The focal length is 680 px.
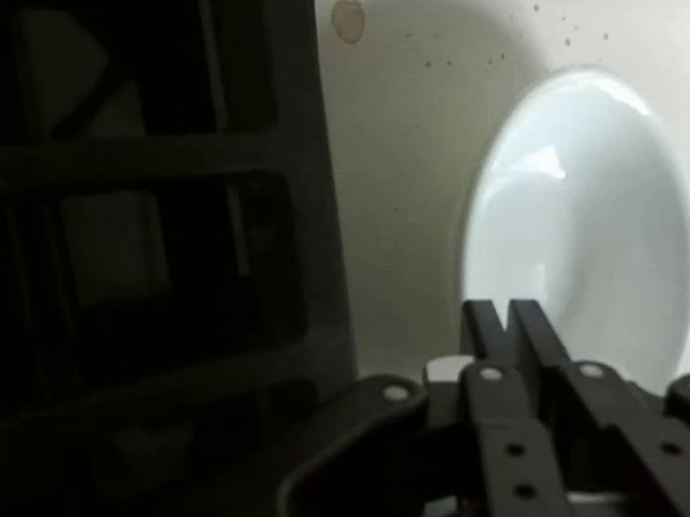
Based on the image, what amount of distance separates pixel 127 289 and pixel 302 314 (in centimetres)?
4.8

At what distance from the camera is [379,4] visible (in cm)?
22.1

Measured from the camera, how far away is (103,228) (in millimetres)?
178

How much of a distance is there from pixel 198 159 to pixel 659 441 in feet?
0.364

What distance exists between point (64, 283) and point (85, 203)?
0.021 metres

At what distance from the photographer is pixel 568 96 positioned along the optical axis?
22.6 cm

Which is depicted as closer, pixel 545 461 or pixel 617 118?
pixel 545 461

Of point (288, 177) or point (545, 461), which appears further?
point (288, 177)

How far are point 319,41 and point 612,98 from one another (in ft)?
0.341

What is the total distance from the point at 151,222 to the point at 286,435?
0.309 feet

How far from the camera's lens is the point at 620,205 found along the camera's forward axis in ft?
0.839

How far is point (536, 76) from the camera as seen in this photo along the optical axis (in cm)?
26.2

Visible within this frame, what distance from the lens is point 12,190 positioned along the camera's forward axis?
139 millimetres

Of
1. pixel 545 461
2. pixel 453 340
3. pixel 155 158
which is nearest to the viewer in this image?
pixel 545 461

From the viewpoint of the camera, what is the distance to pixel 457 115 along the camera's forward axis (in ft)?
0.791

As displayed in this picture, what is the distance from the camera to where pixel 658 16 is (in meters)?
0.303

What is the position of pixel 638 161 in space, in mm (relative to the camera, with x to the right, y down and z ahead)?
(109, -36, 247)

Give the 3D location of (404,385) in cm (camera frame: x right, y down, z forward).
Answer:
(1.1, 2.3, 12.1)

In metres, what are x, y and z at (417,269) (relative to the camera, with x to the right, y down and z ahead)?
(0.025, 0.004, 0.234)

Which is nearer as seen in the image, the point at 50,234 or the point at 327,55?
the point at 50,234

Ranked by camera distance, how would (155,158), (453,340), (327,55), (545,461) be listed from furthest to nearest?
(453,340)
(327,55)
(155,158)
(545,461)

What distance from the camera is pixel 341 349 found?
17.8 centimetres

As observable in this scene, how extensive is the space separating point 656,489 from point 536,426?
20 mm
